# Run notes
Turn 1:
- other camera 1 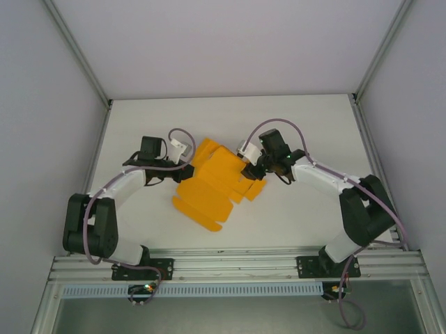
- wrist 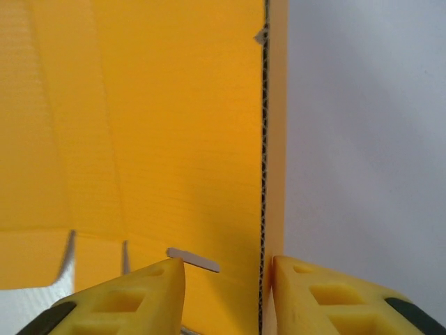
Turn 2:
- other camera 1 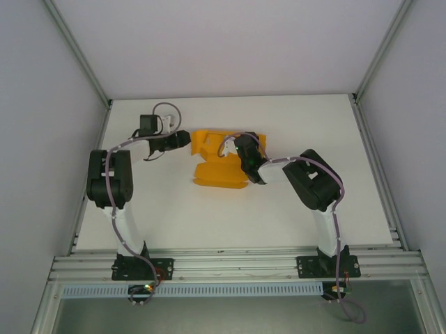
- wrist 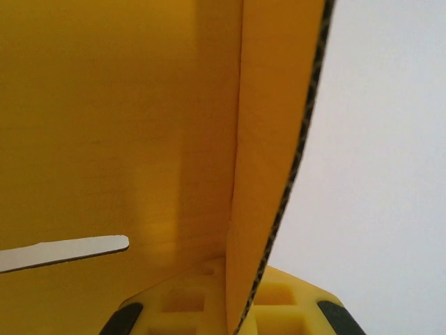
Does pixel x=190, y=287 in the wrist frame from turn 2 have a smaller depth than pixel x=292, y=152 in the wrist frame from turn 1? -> yes
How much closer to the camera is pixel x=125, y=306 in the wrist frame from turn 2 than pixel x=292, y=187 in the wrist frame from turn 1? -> 13.9 centimeters
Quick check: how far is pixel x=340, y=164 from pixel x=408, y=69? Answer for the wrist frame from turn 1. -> 11.3 centimeters
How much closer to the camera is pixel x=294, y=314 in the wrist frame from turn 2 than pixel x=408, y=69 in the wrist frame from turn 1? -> 17.6 centimeters
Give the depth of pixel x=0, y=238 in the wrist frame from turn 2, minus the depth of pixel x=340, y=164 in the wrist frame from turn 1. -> -11.9 centimeters
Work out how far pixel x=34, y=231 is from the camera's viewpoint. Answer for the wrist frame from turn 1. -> 18.5 centimeters
